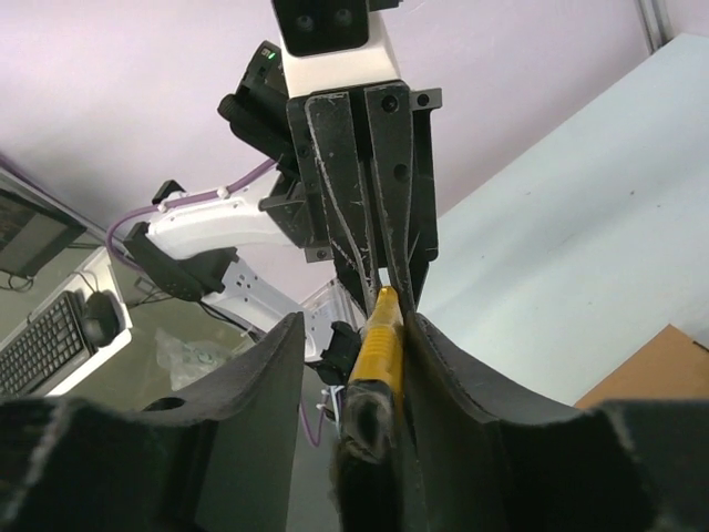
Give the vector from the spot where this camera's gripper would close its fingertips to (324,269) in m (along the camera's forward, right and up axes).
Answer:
(0.838, -0.080, 0.014)

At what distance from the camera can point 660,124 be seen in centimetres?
68.0

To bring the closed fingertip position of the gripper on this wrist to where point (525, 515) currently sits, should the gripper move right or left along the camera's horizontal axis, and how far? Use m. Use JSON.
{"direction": "right", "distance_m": 0.020}

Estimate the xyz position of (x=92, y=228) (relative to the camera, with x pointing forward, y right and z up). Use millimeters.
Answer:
(807, -502, 75)

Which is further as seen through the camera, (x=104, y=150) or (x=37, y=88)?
(x=104, y=150)

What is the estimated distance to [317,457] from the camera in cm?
73.6

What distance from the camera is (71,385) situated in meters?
0.81

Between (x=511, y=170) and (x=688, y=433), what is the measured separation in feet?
2.87

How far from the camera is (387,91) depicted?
0.21m

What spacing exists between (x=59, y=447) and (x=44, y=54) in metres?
0.84

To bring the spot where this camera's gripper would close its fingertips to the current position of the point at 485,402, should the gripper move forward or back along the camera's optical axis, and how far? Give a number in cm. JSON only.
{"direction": "back", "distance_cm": 7.8}

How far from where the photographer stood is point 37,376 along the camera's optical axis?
2.803 ft

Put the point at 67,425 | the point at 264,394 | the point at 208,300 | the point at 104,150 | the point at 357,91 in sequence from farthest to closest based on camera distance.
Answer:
the point at 104,150 > the point at 208,300 > the point at 357,91 > the point at 264,394 > the point at 67,425

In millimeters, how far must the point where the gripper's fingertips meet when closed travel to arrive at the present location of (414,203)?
112

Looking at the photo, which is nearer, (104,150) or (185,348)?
(104,150)

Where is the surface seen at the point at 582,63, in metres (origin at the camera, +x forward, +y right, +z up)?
(0.807, 0.419, 0.386)

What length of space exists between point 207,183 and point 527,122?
0.64 meters

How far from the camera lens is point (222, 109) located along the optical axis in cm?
29.1

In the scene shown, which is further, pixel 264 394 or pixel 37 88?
pixel 37 88

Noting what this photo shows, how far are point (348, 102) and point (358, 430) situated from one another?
0.558 ft

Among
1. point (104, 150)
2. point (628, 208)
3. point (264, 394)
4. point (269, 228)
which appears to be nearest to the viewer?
point (264, 394)

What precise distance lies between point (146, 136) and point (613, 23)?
0.86 meters

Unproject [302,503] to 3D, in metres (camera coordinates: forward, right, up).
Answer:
(0.696, -0.092, -0.380)

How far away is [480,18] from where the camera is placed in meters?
0.73

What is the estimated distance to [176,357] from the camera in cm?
104.5

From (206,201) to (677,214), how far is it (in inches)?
23.72

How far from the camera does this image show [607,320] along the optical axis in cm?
56.0
